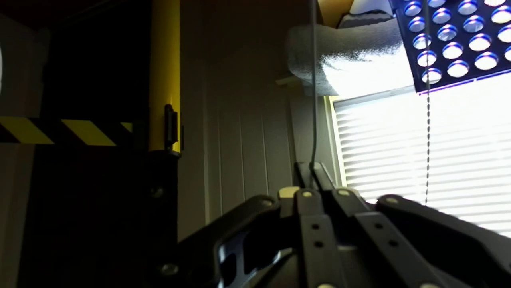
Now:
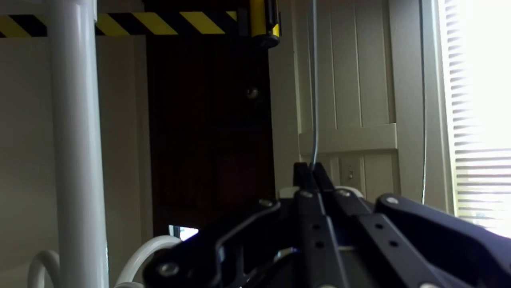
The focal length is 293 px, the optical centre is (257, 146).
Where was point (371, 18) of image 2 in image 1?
[277, 129]
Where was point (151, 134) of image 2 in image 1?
[26, 232]
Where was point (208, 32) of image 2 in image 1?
[95, 143]
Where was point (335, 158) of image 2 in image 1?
hidden
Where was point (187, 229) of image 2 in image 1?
out of view
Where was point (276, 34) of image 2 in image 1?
[176, 150]
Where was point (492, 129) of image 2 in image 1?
hidden
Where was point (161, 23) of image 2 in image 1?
[32, 130]
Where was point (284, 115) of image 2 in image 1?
[191, 218]
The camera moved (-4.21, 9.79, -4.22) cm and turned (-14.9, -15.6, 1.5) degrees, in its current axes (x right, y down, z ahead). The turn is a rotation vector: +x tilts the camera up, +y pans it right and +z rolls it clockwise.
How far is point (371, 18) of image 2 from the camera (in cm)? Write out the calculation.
Same point in image 1: (277, 129)
Lens distortion: small
Without the rotation = (277, 129) rotated by (14.9, 15.6, -1.5) degrees = (363, 44)
Shift in y = 44 − 18 = 26 px
Pixels from centre = 44 − 146 = -102 px
Depth = (focal length × move down − pixels from centre × move ahead) / shift = (293 × 9.79 − (-102) × (-4.22)) / 26 = (2868.47 − 430.44) / 26 = 2438.03 / 26 = 93.8 cm
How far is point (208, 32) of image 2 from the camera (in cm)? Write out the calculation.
Same point in image 1: (95, 143)
Lens distortion: small
Without the rotation = (95, 143) rotated by (14.9, 15.6, -1.5) degrees = (183, 72)
Shift in y = 72 − 32 = 40 px
Pixels from centre = 72 − 146 = -74 px
Depth = (focal length × move down − pixels from centre × move ahead) / shift = (293 × 9.79 − (-74) × (-4.22)) / 40 = (2868.47 − 312.28) / 40 = 2556.19 / 40 = 63.9 cm
